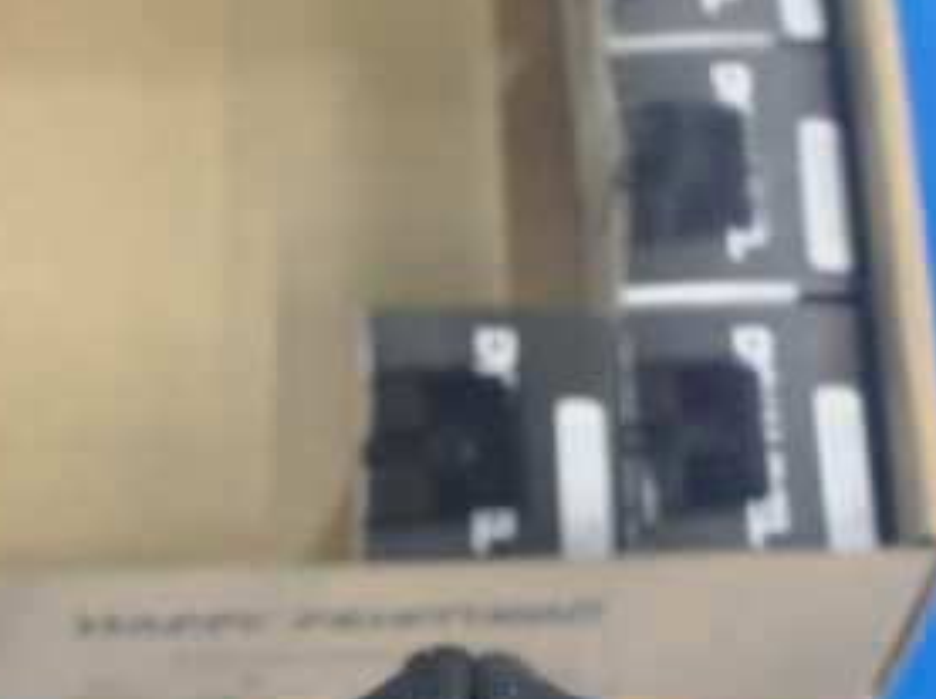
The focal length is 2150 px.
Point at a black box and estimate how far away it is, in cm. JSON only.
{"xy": [745, 406], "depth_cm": 40.5}
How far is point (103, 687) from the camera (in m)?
0.415
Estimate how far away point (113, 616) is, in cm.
38.5
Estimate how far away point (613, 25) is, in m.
0.447
